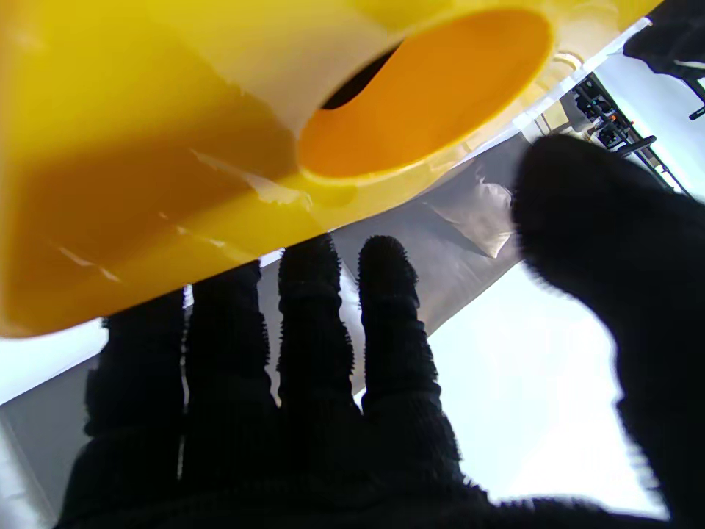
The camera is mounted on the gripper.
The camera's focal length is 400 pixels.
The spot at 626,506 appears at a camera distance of 57cm.
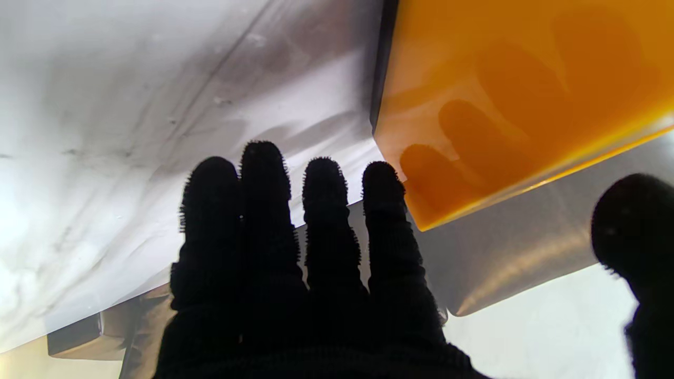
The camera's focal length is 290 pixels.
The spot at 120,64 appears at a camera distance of 8cm.
